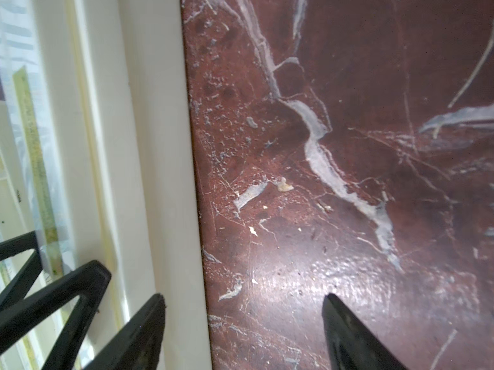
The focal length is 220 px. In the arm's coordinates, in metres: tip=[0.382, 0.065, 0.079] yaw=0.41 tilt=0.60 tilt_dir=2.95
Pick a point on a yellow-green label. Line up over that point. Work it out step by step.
Yellow-green label: at (20, 77)
Going straight down, the gripper lands at: (290, 246)
Error right in the picture ≈ -0.126 m
Error up in the picture ≈ 0.101 m
Picture right, in the arm's axes = (cos(yaw), sin(yaw)) = (cos(0.41), sin(0.41)) = (0.917, 0.399)
Picture up, in the arm's axes = (-sin(yaw), cos(yaw)) = (-0.399, 0.917)
Move = error right × picture right + error up × picture up = -0.126 × (0.917, 0.399) + 0.101 × (-0.399, 0.917) = (-0.156, 0.042) m
Goal = tip + move = (0.382, 0.065) + (-0.156, 0.042) = (0.226, 0.107) m
Distance to move = √((-0.156)² + 0.042²) = 0.162 m
Lined up before the move (within 0.02 m)? 0.162 ≥ 0.02, so no
